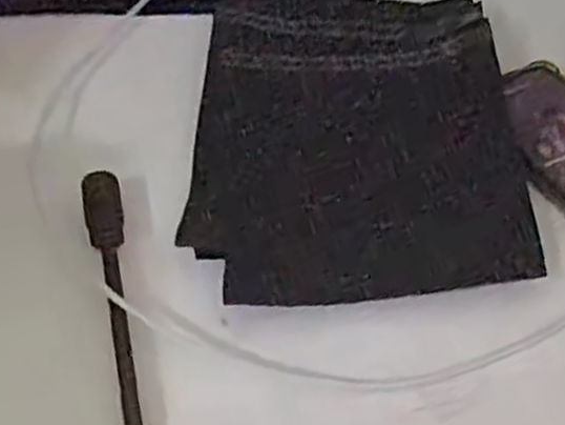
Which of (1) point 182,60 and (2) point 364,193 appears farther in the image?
(1) point 182,60

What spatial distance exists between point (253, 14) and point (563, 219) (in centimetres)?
28.2

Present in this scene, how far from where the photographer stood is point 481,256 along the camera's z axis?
49.9 cm

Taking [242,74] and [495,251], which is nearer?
[495,251]

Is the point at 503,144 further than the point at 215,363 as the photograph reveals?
Yes

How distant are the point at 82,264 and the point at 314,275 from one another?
0.447 feet

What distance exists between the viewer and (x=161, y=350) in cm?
45.8

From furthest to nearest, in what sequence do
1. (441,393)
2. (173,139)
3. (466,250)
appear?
(173,139)
(466,250)
(441,393)

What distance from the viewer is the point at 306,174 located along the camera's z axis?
541 mm

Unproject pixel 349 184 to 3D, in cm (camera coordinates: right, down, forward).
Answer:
(4.3, -1.8, 53.4)

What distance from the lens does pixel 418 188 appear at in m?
0.53

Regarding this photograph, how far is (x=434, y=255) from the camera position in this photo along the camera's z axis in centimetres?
50.1

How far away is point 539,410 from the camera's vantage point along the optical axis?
0.44 m

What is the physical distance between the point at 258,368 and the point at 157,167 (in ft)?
0.54

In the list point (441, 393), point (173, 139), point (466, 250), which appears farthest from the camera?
point (173, 139)

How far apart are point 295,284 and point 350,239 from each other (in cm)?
4.6

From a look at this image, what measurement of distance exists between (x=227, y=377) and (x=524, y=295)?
18.0cm

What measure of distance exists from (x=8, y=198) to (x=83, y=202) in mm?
44

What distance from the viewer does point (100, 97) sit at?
1.949 ft

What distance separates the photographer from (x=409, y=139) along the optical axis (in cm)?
55.2

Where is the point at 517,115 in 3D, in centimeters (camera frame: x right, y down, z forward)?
(15.9, -6.6, 56.2)

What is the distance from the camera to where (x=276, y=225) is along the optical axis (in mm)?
516

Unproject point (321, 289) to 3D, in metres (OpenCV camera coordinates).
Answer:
(0.023, 0.046, 0.490)
